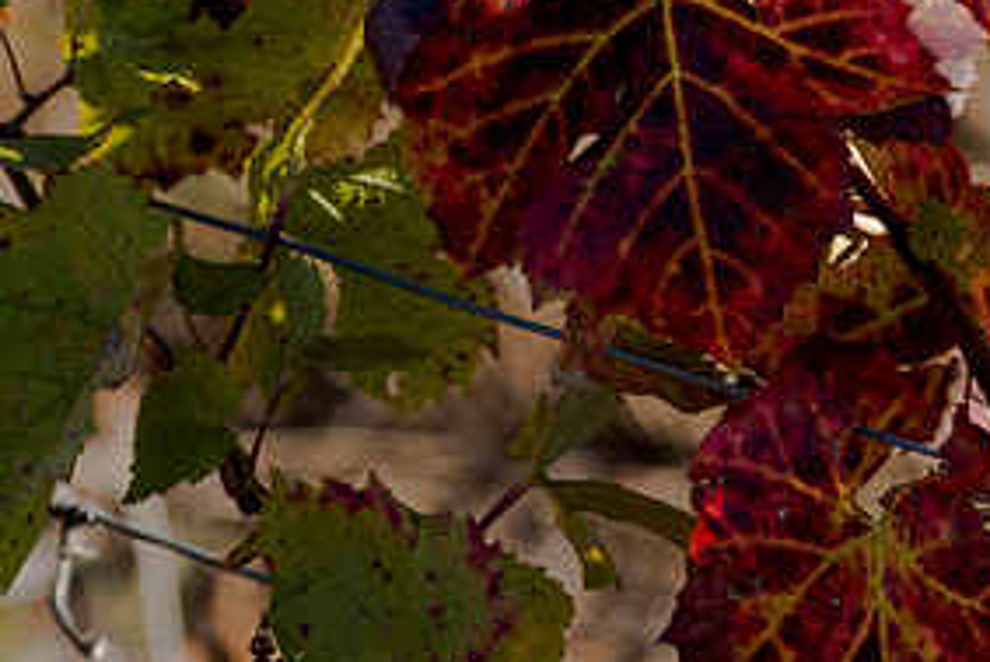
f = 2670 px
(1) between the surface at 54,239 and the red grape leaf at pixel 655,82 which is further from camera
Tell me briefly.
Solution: I'd go with the surface at 54,239.
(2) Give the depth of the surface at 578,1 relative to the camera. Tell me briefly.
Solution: Its depth is about 54.3 centimeters.
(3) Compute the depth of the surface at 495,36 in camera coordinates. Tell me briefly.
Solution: I'd estimate 53.5 centimeters.
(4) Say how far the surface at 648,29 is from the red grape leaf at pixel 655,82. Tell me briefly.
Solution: Straight line: 1.2 centimeters.
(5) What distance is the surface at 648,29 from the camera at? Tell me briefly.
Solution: Approximately 54.2 centimeters.
